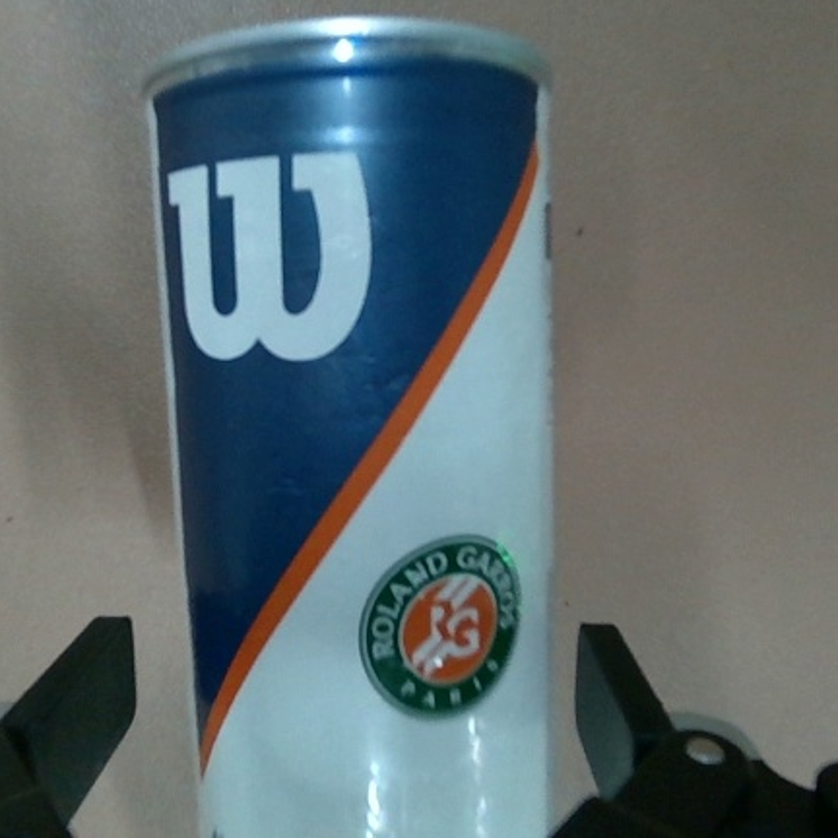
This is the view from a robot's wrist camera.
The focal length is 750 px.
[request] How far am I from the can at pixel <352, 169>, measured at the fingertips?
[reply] 10.9 cm.
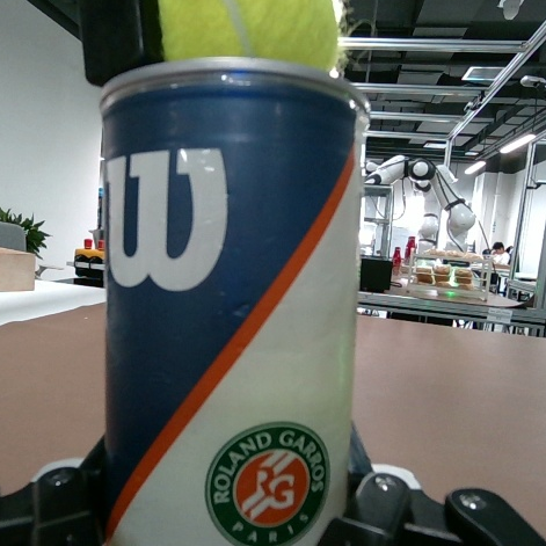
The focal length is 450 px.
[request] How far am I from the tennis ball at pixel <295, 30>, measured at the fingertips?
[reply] 13.6 cm.
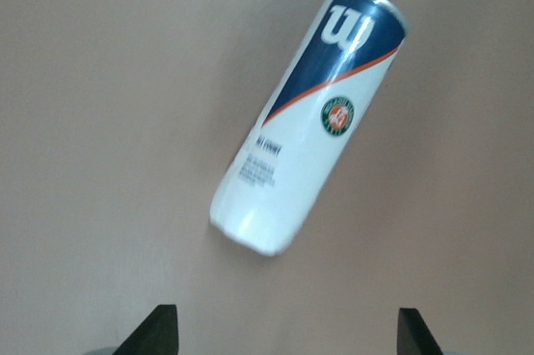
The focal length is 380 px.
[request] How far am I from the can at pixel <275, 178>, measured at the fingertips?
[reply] 13.1 cm.
